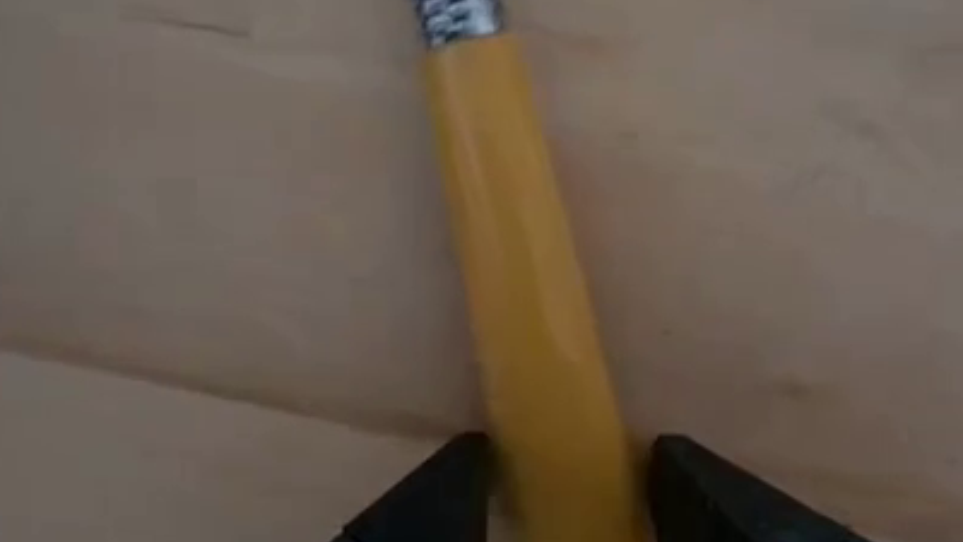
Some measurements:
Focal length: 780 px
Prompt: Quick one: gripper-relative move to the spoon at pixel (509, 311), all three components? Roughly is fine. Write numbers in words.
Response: Left: ten millimetres, up: twenty-four millimetres, back: zero millimetres

